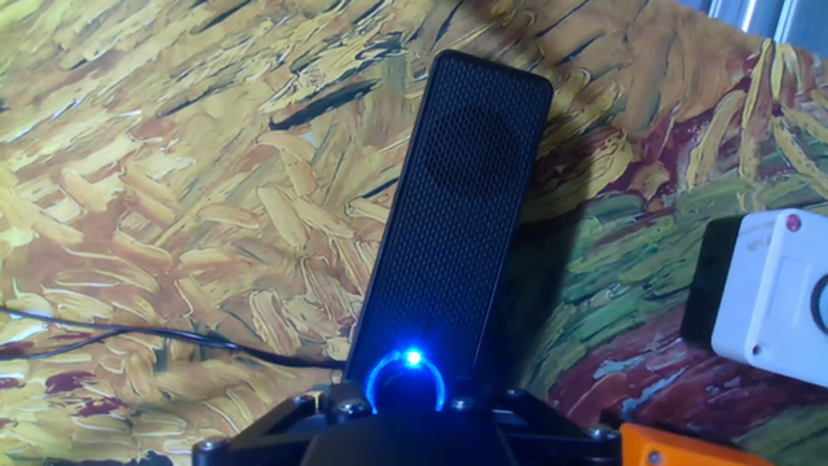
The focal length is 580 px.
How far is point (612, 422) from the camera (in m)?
0.315
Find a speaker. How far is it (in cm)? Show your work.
Position in the image: (481, 121)
Opposite edges: (411, 363), (497, 63)
Apparent size = √((497 - 411)² + (363 - 63)²) = 312 px
Physical size ≈ 14.3 cm
Distance from the camera = focal length × physical size / apparent size = 580 × 14.3 / 312 = 26.6 cm
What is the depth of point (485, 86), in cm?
27.0
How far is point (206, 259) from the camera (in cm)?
32.0
